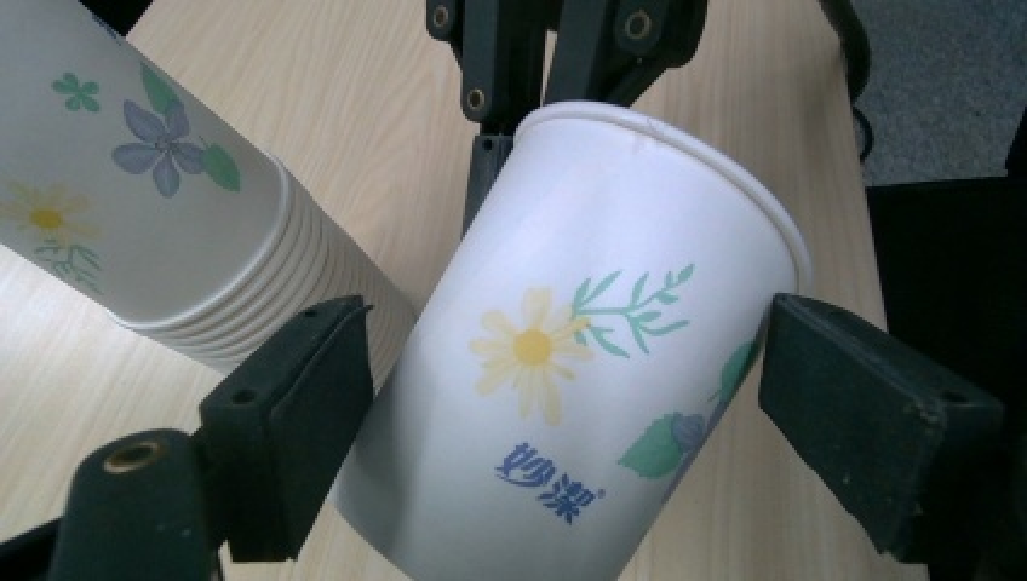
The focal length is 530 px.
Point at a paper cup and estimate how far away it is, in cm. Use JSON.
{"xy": [551, 405], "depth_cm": 7.6}
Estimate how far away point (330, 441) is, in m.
0.078
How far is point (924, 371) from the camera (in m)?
0.065
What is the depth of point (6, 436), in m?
0.290
